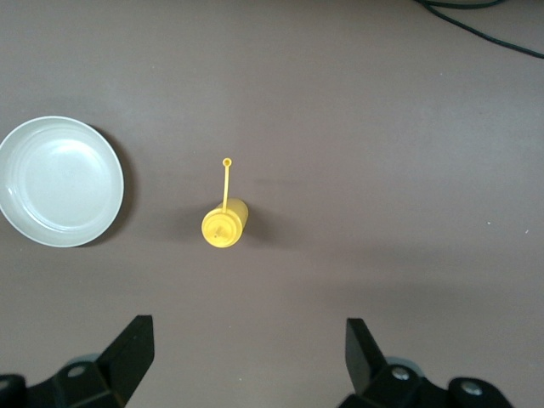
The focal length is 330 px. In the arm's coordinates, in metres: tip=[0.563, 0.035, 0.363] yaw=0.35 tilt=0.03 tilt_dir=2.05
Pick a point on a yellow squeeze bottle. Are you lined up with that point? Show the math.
Yellow squeeze bottle: pixel (223, 224)
Where the gripper would land: (266, 223)
Error right in the picture ≈ -0.046 m
Error up in the picture ≈ 0.021 m
Picture right, in the arm's axes = (cos(yaw), sin(yaw)) = (cos(0.35), sin(0.35)) = (0.939, 0.343)
Picture up, in the arm's axes = (-sin(yaw), cos(yaw)) = (-0.343, 0.939)
Move = error right × picture right + error up × picture up = -0.046 × (0.939, 0.343) + 0.021 × (-0.343, 0.939) = (-0.050, 0.004) m
Target = tip + move = (0.563, 0.035) + (-0.050, 0.004) = (0.513, 0.039) m
Distance to move = √((-0.050)² + 0.004²) = 0.050 m
Lined up (within 0.02 m)? 0.050 ≥ 0.02, so no
